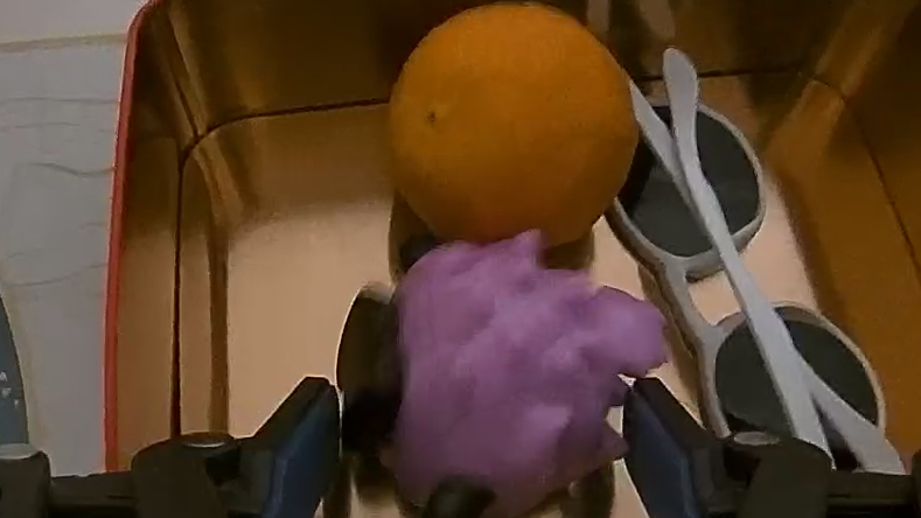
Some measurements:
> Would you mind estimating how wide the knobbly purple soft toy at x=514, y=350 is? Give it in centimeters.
Looks like 3.7 centimeters.
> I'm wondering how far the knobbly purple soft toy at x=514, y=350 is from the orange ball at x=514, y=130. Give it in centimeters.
Roughly 4.1 centimeters in a straight line.
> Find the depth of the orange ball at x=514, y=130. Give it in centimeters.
I'd say 15.8 centimeters.
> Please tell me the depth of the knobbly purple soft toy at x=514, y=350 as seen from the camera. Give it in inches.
Close to 5.5 inches.
